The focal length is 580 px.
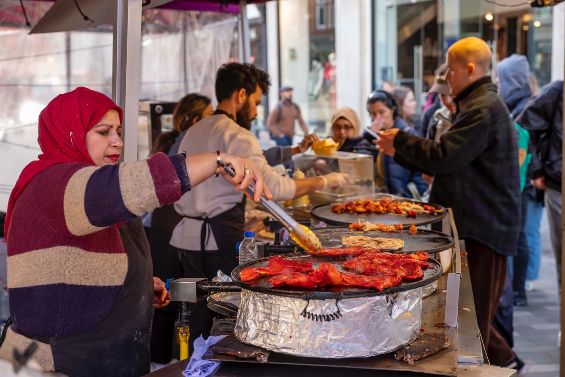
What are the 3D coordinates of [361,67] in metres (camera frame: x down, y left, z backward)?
(-2.62, -1.71, -12.50)

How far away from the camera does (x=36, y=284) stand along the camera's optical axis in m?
1.78

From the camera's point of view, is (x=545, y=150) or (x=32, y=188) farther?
(x=545, y=150)

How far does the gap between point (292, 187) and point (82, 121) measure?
176 cm

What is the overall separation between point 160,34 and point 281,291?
15.7 ft

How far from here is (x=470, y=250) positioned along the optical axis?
401cm

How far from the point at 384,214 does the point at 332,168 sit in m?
1.03

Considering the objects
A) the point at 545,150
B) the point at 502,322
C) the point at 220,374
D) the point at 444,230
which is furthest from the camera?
the point at 545,150

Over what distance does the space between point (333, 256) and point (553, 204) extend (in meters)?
3.92

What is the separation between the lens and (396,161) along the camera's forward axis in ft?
13.6

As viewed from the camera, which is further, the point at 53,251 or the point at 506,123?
the point at 506,123

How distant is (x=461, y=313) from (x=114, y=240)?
1343 mm

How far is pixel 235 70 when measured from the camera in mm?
3691

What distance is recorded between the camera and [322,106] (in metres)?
13.5

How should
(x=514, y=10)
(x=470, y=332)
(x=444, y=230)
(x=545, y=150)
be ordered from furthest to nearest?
(x=514, y=10), (x=545, y=150), (x=444, y=230), (x=470, y=332)

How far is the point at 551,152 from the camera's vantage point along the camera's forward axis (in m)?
5.47

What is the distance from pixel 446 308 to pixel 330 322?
1.80ft

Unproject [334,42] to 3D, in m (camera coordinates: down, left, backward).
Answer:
(-3.22, -1.16, -12.79)

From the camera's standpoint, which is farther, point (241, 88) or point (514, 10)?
point (514, 10)

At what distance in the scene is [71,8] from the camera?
366 centimetres

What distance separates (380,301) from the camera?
5.47 ft

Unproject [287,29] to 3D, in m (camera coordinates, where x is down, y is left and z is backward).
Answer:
(-3.76, -0.13, -13.68)

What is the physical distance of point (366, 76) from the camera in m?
12.5
